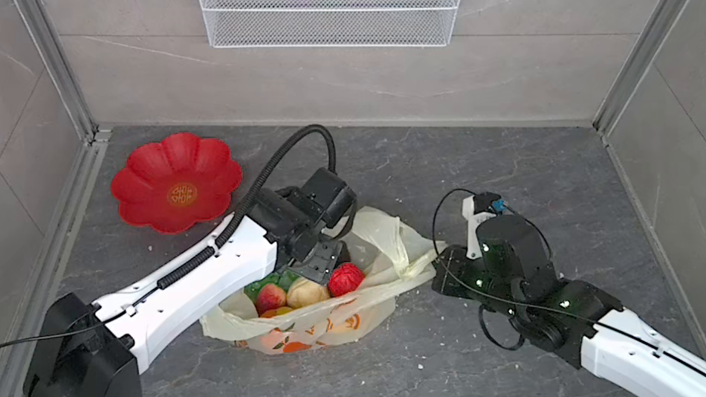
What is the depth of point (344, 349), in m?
0.90
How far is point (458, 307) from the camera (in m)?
0.95
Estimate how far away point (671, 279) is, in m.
1.04
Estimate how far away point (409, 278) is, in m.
0.78
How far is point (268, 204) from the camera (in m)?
0.59
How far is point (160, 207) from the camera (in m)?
1.06
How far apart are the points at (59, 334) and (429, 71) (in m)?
0.93
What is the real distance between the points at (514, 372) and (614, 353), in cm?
39.0
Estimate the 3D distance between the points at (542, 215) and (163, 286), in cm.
83.2
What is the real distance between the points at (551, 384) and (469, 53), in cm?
64.3
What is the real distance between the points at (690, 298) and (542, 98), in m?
0.49
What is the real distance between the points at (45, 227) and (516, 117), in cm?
105.0
